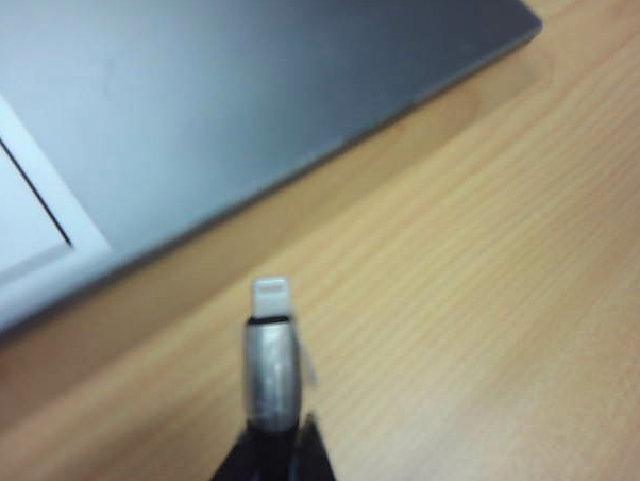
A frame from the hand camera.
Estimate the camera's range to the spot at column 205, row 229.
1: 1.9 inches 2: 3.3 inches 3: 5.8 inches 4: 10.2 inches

3

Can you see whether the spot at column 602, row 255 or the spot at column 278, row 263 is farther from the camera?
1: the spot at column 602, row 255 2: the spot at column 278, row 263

1

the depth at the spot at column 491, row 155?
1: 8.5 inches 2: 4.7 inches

1

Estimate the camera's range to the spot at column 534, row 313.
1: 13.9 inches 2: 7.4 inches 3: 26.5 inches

2

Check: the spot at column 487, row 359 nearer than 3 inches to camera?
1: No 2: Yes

1

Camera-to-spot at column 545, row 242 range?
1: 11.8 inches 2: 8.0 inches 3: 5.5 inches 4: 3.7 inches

2

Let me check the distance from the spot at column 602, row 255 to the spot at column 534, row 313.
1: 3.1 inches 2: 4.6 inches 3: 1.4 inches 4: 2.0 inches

4

